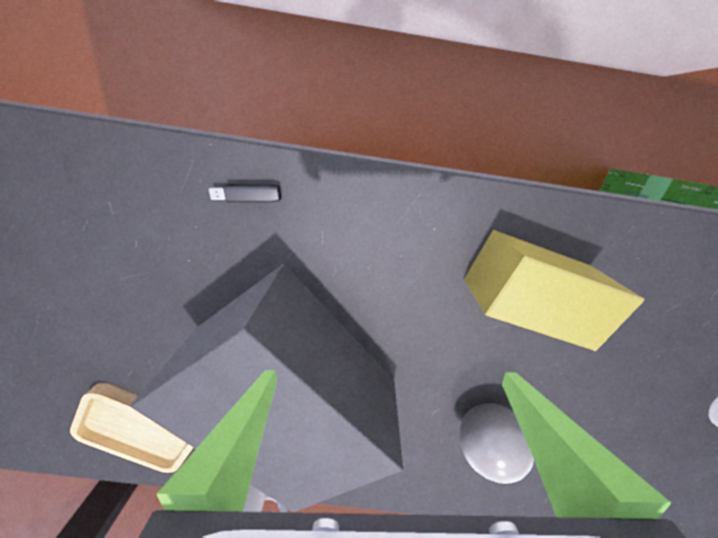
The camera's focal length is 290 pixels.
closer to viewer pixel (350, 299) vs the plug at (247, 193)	plug at (247, 193)
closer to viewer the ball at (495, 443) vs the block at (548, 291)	block
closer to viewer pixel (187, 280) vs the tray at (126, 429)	pixel (187, 280)
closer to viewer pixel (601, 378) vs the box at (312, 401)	box at (312, 401)
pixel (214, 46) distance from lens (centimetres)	95.6
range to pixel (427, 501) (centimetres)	42.8
